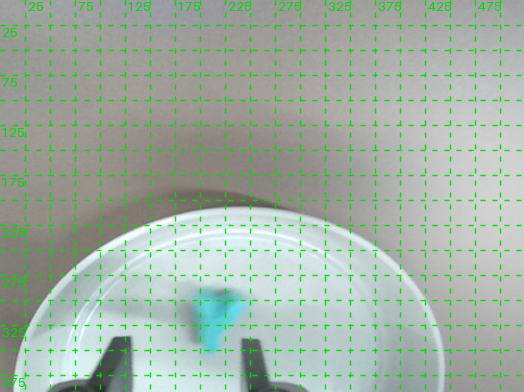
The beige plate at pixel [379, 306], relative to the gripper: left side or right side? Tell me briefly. To grasp the beige plate at pixel [379, 306], the jaws have to slide right.
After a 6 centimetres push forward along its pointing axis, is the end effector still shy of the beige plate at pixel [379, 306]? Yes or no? No.
